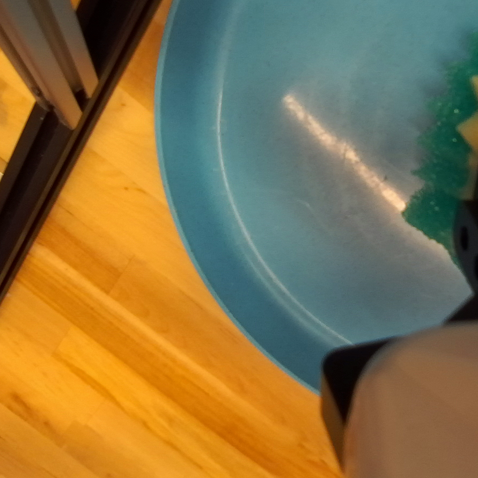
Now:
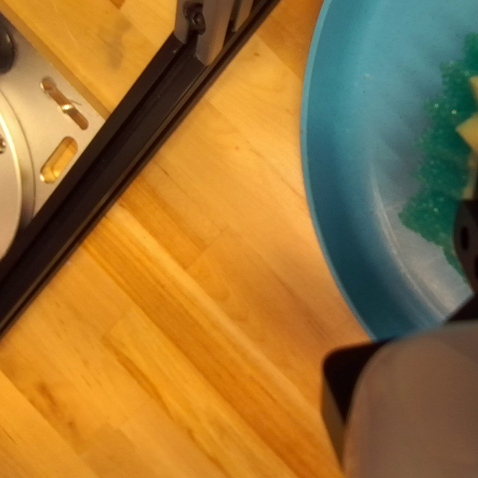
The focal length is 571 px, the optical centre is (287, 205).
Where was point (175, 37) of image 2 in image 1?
[38, 105]
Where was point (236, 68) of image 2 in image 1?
[109, 118]
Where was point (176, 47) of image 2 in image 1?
[42, 114]
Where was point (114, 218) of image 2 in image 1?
[36, 254]
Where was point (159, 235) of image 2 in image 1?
[78, 266]
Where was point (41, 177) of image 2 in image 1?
out of view
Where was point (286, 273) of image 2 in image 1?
[193, 290]
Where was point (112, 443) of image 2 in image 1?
[84, 436]
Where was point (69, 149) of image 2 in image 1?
out of view
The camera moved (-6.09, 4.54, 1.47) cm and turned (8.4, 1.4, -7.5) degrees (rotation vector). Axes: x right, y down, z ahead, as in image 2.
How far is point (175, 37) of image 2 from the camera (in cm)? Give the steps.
In image 1: (38, 105)
Lens distortion: small
Corrected for the turn = (38, 105) rotated by (-8.4, -1.4, 7.5) degrees = (36, 157)
Shift in x = 36 - 175 = -139 px
Pixels from centre = 36 - 287 = -251 px
Depth = (focal length * move right - pixels from centre * move ahead) / shift = (571 * (-6.09) - (-251) * 1.47) / (-139) = (-3477.39 - (-368.97)) / (-139) = -3108.42 / (-139) = 22.4 cm
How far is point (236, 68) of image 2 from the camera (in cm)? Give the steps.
In image 1: (109, 118)
Lens distortion: small
Corrected for the turn = (109, 118) rotated by (-8.4, -1.4, 7.5) degrees = (104, 179)
Shift in x = 104 - 236 = -132 px
Pixels from centre = 104 - 287 = -183 px
Depth = (focal length * move right - pixels from centre * move ahead) / shift = (571 * (-6.09) - (-183) * 1.47) / (-132) = (-3477.39 - (-269.01)) / (-132) = -3208.38 / (-132) = 24.3 cm
